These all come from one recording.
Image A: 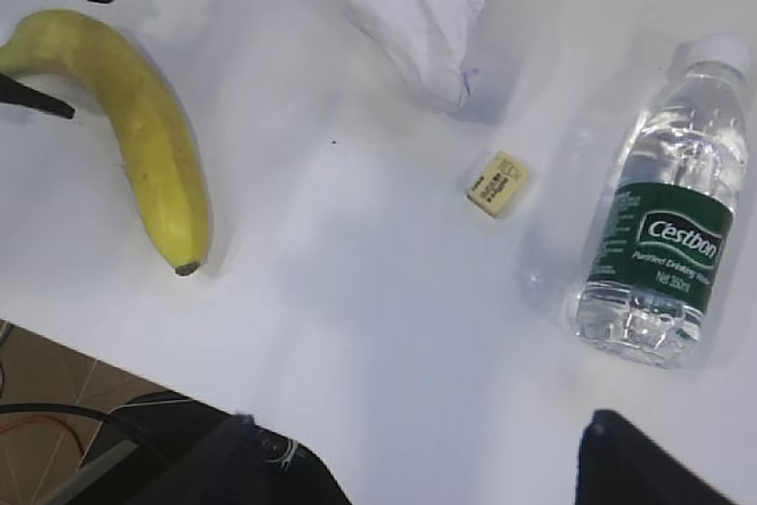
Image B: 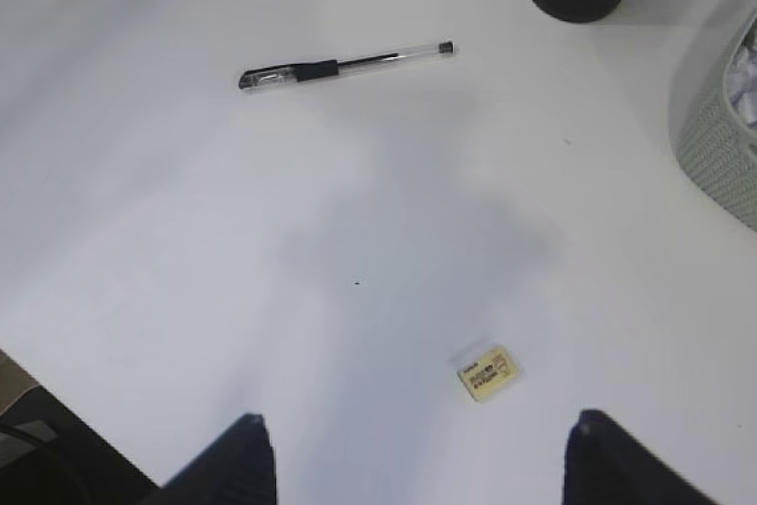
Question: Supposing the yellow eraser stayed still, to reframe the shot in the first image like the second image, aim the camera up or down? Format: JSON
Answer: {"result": "up"}

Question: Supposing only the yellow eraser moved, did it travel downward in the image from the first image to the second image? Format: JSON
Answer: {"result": "yes"}

